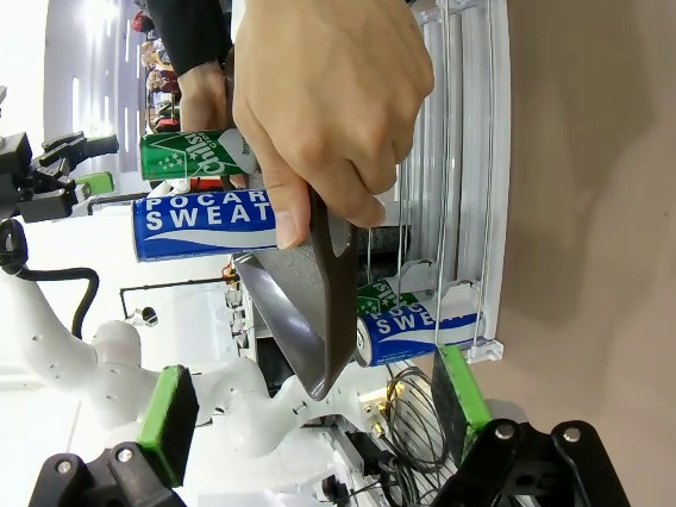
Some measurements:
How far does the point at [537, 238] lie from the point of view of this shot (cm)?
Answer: I'd estimate 36.3 cm.
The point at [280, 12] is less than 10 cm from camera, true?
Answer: nope
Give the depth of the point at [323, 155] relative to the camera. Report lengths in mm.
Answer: Somewhere near 202 mm.
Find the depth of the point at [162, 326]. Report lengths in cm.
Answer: Looks like 294.9 cm.
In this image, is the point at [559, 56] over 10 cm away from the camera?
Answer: yep
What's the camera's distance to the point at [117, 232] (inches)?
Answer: Somewhere near 153.4 in.
